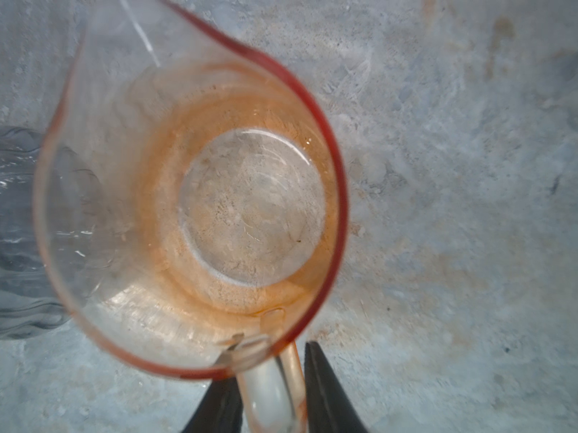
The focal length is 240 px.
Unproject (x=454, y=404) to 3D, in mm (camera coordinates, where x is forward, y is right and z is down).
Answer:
(143, 94, 100)

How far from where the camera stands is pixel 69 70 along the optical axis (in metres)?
0.142

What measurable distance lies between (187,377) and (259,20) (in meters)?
0.204

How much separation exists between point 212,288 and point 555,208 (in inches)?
7.59

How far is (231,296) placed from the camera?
14.5 centimetres

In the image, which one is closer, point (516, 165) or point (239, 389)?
point (239, 389)

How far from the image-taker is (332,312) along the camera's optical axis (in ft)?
0.469

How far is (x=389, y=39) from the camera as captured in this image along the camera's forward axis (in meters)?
0.136

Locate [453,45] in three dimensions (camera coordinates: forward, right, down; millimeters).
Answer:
(135, 87, -86)

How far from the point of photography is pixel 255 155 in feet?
0.462

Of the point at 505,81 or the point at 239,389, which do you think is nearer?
the point at 239,389

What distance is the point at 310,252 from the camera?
0.142m

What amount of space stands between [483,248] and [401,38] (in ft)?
0.381

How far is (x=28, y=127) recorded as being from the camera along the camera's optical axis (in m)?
0.144

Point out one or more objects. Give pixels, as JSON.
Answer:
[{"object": "orange glass carafe", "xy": [191, 209]}]

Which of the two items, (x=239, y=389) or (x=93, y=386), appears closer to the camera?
(x=239, y=389)

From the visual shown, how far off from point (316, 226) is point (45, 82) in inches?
7.38

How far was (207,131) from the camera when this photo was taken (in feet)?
0.463
